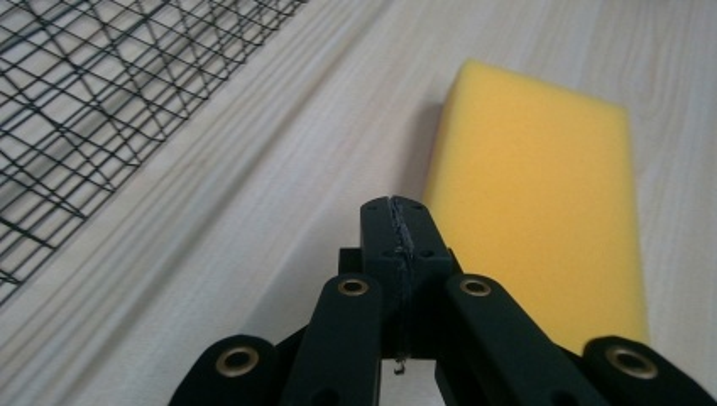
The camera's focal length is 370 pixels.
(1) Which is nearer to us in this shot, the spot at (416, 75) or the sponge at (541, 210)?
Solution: sponge at (541, 210)
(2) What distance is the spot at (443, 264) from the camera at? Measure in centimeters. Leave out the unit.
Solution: 7.6
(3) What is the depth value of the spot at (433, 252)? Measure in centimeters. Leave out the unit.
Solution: 7.8
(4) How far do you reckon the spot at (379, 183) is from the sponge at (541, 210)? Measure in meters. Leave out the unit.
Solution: 0.061
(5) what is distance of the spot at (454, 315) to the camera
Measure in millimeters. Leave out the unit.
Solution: 67
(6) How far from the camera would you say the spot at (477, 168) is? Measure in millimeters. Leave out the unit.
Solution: 127
